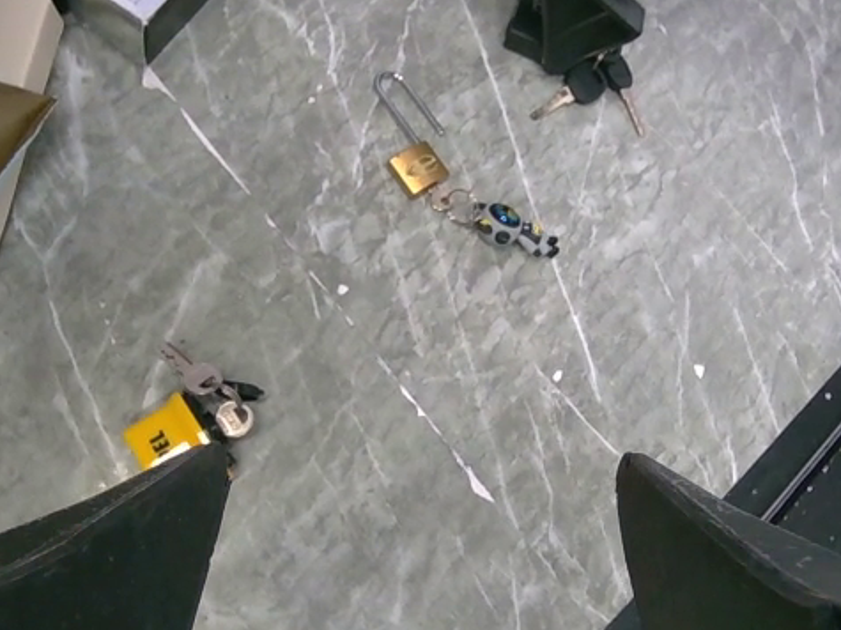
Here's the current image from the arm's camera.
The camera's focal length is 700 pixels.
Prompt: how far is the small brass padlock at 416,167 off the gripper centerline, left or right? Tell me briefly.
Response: My estimate is 1.7 centimetres to the left.

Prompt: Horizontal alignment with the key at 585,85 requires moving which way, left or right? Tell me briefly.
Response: right

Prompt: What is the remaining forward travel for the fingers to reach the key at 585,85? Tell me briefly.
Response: 38.1 centimetres along the approach axis.

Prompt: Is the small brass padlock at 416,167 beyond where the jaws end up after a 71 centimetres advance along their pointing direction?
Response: No

